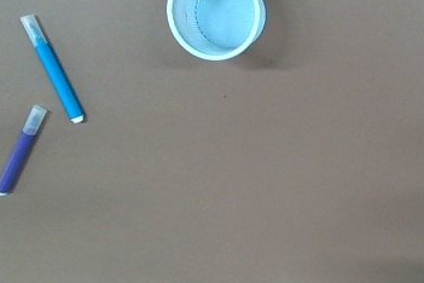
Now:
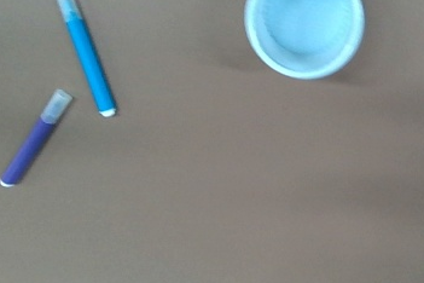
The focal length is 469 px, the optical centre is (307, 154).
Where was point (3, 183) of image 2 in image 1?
out of view
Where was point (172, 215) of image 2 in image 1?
[144, 206]
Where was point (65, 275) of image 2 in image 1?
[59, 272]
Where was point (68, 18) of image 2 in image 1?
[36, 43]
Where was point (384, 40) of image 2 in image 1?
[300, 27]
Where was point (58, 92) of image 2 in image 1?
[35, 107]
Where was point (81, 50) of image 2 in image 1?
[49, 68]
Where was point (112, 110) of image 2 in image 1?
[81, 117]
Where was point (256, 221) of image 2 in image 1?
[217, 202]
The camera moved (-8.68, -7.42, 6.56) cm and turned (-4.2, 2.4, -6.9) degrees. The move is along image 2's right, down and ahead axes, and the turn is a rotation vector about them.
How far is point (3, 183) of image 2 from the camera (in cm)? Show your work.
Same point in image 1: out of view, so can't triangulate
Estimated depth ≈ 50.8 cm
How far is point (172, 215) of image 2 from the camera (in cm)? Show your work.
Same point in image 1: (144, 206)
Lens distortion: small
With the camera's turn undone = (144, 206) rotated by (4.2, -2.4, 6.9) degrees = (119, 151)
Parallax in y = 151 - 215 = -64 px
Pixels from centre = 151 - 154 = -3 px
Depth = (focal length · move down - pixels from centre · move ahead) / parallax = (469 · (-7.42) - (-3) · 6.56) / (-64) = (-3479.98 - (-19.68)) / (-64) = -3460.3 / (-64) = 54.1 cm
